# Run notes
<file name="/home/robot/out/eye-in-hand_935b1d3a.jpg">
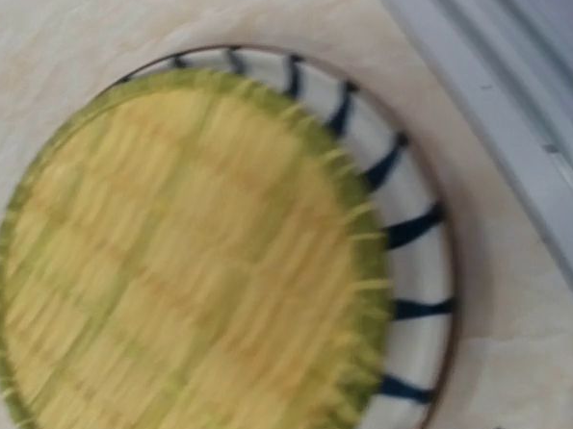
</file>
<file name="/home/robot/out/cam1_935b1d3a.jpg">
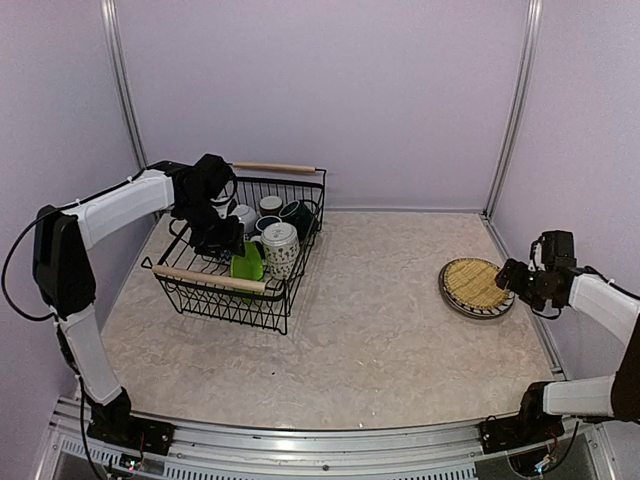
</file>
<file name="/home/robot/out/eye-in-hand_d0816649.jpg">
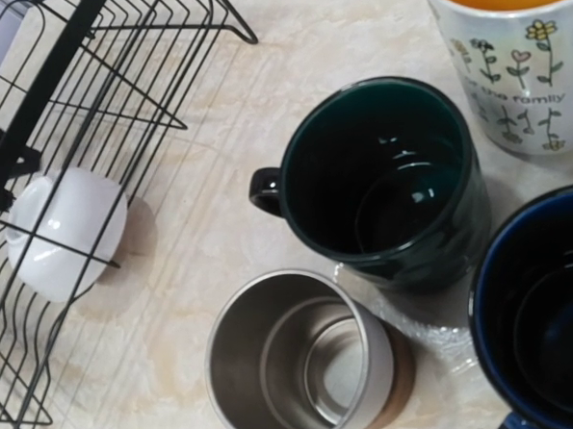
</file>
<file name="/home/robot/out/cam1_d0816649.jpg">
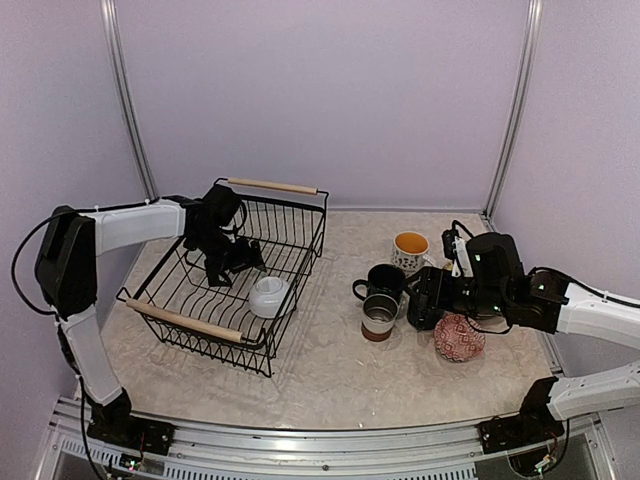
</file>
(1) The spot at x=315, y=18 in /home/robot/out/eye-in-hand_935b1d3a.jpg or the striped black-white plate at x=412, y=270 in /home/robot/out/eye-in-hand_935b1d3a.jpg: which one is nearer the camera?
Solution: striped black-white plate at x=412, y=270 in /home/robot/out/eye-in-hand_935b1d3a.jpg
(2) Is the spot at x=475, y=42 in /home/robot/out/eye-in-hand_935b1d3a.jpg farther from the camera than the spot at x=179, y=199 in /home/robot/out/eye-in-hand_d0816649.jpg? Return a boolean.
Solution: False
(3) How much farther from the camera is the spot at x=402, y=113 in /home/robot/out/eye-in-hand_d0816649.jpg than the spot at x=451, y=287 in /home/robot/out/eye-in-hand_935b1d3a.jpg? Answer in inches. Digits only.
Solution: 3.1
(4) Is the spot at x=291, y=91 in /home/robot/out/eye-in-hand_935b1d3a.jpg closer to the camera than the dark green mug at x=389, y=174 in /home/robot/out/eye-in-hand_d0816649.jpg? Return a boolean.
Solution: True
